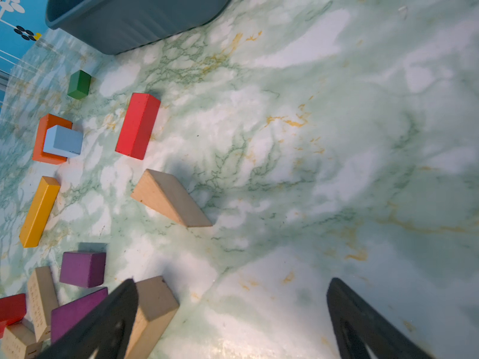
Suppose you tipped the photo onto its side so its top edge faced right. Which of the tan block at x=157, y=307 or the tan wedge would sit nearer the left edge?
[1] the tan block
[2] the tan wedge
[1] the tan block

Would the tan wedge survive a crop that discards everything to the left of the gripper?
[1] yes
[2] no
[2] no

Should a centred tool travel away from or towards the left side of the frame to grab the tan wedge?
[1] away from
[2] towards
[2] towards

